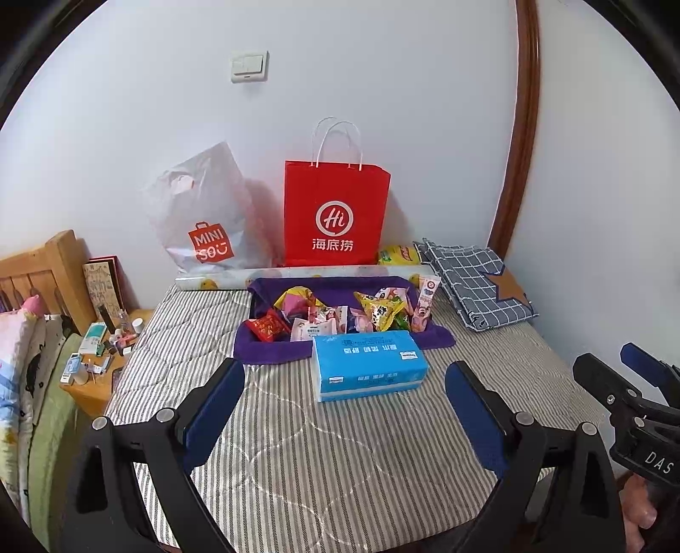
(1) Estimate how far from the lens the surface at x=236, y=491 is. Measure in inches. Round it. Just the number.
Solution: 8
(2) What depth would a depth sensor at the camera report for the purple cloth at x=272, y=351? Measure in inches. Round it. Just the number.
Solution: 15
(3) Estimate the distance between the camera and the folded checked cloth at x=476, y=285. Measure in inches. Round it. Just the number.
Solution: 24
(4) From the camera's point of view, which is nearer: the blue tissue box at x=368, y=366 or the yellow snack bag at x=400, y=254?
Solution: blue tissue box
(5) Distance of the striped mattress at x=323, y=460 from camera < 7 inches? Answer yes or no.
Solution: No
